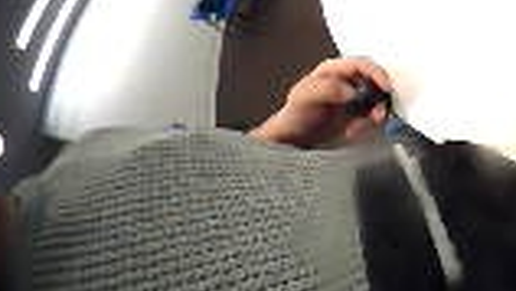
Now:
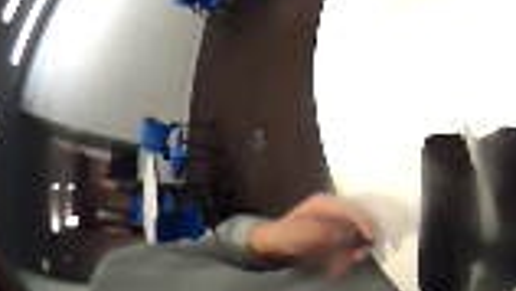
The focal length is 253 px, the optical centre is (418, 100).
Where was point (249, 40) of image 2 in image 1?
[266, 41]
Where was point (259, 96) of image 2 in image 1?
[280, 90]
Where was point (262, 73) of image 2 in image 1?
[281, 68]
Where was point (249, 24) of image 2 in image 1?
[264, 26]
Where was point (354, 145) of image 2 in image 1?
[356, 5]
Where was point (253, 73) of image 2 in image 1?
[272, 70]
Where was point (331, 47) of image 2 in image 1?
out of view
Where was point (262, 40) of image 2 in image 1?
[278, 38]
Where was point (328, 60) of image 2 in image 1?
out of view
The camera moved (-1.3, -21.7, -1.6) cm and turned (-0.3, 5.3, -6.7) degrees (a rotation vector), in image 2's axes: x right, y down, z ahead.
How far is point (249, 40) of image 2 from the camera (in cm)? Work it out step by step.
Same point in image 1: (266, 41)
Lens distortion: too large to triangulate
Estimated depth ≈ 220.8 cm
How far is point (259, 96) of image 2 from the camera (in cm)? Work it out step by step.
Same point in image 1: (280, 90)
Lens distortion: too large to triangulate
Estimated depth ≈ 198.7 cm
